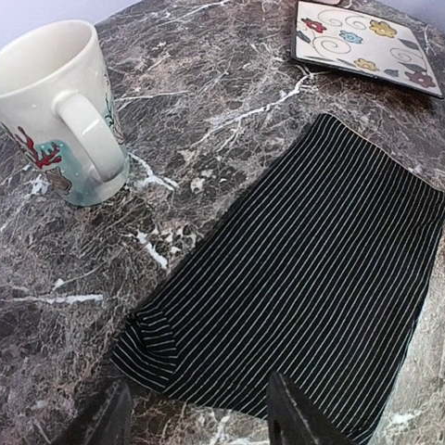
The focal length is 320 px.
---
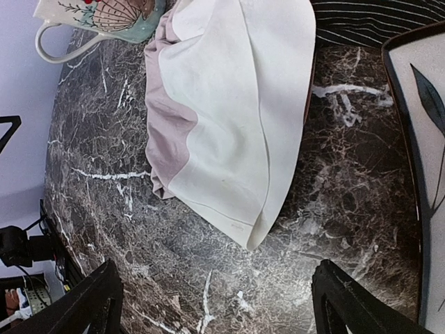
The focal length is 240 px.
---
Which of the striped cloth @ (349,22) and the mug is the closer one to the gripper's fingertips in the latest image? The striped cloth.
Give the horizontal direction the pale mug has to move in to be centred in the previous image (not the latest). Right.
